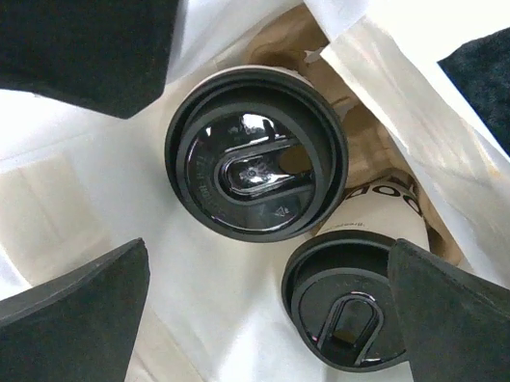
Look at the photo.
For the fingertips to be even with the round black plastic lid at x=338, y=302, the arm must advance 11 mm.
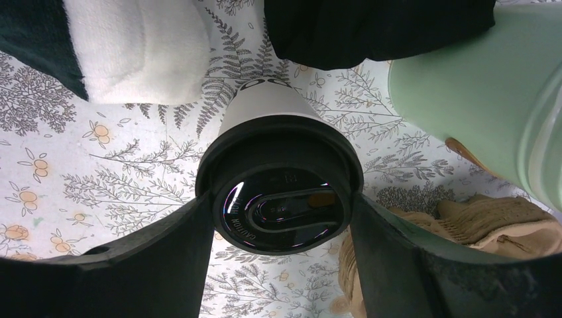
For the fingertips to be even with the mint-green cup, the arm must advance 57 mm.
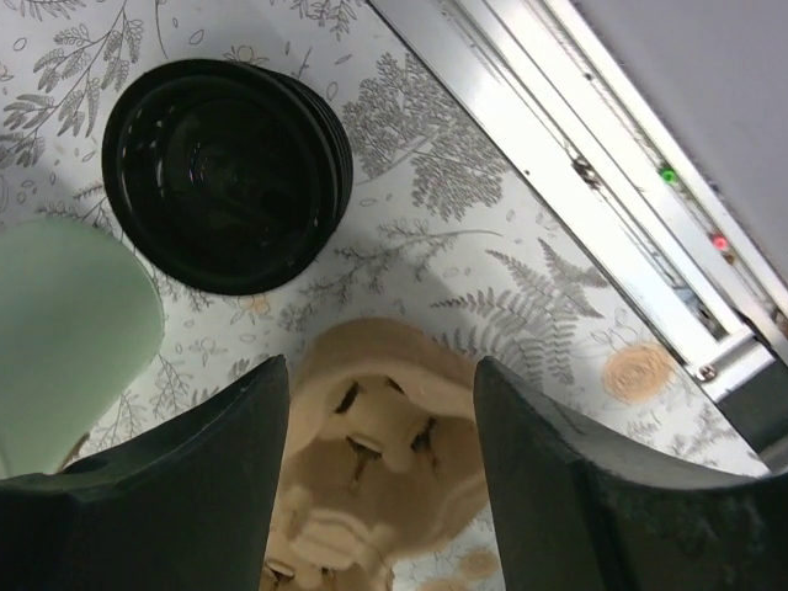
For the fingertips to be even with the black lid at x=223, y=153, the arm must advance 97 mm.
